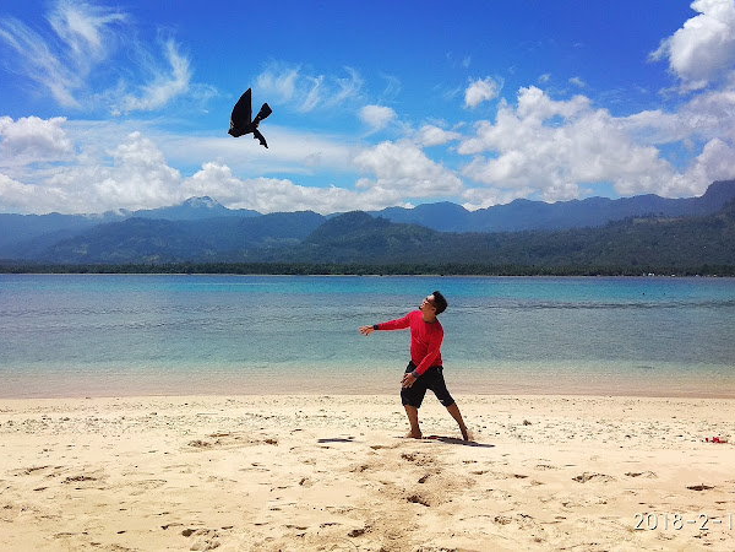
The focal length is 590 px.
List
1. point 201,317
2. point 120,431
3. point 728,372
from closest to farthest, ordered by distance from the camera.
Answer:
point 120,431 < point 728,372 < point 201,317

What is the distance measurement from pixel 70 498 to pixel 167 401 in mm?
9515

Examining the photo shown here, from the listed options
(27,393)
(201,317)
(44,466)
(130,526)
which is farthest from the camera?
(201,317)

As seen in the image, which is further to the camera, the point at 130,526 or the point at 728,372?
the point at 728,372

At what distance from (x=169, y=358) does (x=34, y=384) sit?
6.11m

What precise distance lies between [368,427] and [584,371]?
14.2 meters

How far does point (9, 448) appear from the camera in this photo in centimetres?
815

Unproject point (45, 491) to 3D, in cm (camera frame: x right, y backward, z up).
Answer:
(-346, -617, -232)

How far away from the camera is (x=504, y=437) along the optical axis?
9.50 metres

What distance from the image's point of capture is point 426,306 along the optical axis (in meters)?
8.26

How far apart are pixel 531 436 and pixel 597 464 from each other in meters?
2.68

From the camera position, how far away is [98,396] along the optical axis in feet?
53.4

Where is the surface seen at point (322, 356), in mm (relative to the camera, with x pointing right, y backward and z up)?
(-1917, -24897, -3428)

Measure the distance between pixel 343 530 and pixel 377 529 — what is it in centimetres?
31

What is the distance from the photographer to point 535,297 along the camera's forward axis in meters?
79.6

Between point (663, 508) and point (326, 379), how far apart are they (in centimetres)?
1444

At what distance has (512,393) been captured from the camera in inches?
684

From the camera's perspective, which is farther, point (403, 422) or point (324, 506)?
point (403, 422)

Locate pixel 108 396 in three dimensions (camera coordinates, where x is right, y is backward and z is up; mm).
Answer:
(-7334, -16294, -3419)

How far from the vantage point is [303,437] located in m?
8.87

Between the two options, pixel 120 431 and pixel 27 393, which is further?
pixel 27 393

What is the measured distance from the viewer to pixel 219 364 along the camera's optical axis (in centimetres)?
2252

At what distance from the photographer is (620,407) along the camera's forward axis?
14.7m
